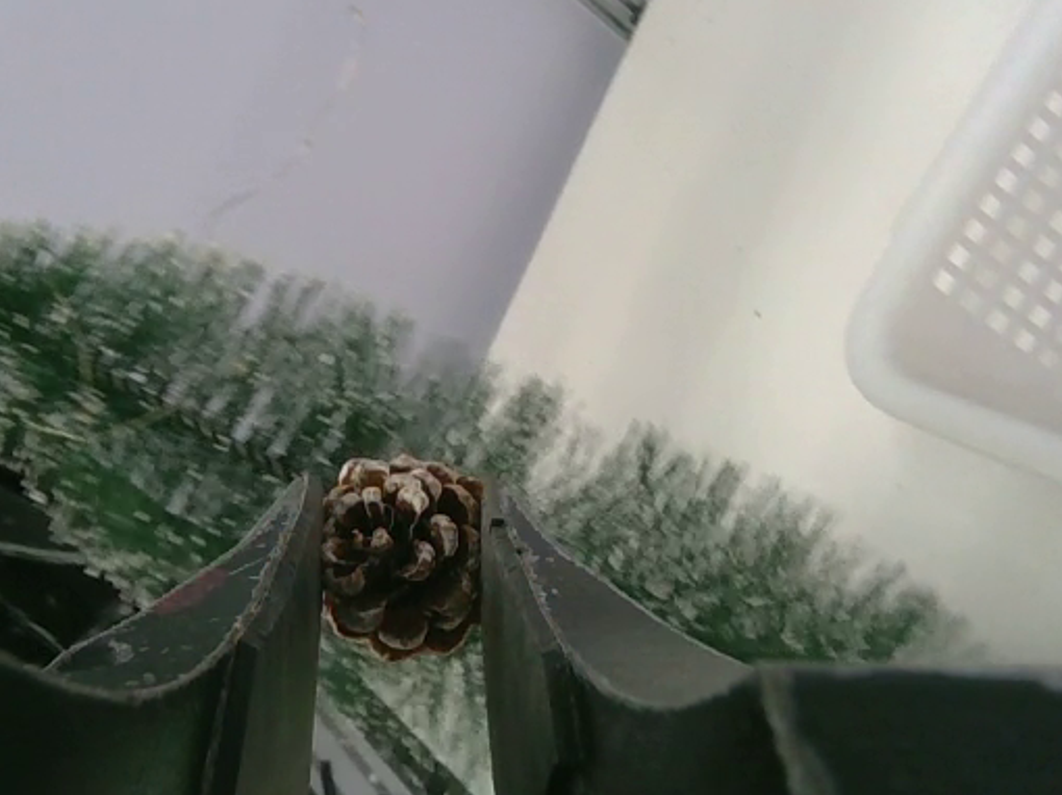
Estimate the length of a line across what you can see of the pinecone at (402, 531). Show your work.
Physical size ~ 3.6 cm
Endpoints: (399, 659), (404, 455)
Size in the image = sqrt((404 - 399)**2 + (659 - 455)**2) = 204 px
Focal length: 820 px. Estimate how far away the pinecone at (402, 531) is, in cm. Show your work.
Distance from the camera = focal length * physical size / size in the image = 820 * 3.6 / 204 = 14.5 cm
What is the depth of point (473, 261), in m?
0.800
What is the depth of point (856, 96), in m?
0.494
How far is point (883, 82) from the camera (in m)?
0.480
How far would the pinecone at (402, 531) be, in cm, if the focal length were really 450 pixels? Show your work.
Distance from the camera = focal length * physical size / size in the image = 450 * 3.6 / 204 = 7.9 cm
